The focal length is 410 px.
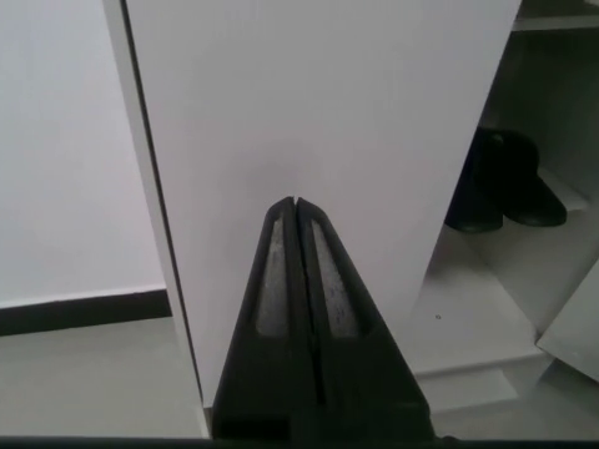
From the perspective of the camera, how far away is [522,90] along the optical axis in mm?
566

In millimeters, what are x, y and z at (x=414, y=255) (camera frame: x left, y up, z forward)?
(-100, -27, 370)

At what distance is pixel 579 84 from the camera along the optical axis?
48.1cm

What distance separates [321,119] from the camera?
0.26 metres

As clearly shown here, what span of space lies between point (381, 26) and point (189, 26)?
10.7 cm

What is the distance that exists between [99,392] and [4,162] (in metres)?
0.36

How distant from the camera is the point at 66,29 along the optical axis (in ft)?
1.36

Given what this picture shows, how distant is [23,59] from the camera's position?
42.1 cm

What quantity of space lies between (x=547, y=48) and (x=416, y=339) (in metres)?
0.39

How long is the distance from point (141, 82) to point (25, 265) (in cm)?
50.8

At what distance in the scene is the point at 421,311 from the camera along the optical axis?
58.7cm

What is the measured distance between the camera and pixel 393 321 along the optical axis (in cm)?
42.3

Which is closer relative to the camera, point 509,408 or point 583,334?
point 583,334

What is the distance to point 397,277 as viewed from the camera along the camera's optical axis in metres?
0.38

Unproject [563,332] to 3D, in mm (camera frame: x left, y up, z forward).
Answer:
(-313, -129, 516)

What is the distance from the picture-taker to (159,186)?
0.26 meters

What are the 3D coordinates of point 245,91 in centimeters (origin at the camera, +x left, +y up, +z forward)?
(3.2, 7.7, 23.7)

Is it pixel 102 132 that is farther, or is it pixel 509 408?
pixel 509 408

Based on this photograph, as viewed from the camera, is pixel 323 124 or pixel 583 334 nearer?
pixel 323 124

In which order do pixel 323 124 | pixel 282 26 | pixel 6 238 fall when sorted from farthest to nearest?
pixel 6 238, pixel 323 124, pixel 282 26

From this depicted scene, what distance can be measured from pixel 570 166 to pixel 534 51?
156 mm

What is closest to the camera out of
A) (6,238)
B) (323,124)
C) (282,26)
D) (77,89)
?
(282,26)

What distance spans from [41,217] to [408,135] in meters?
0.50
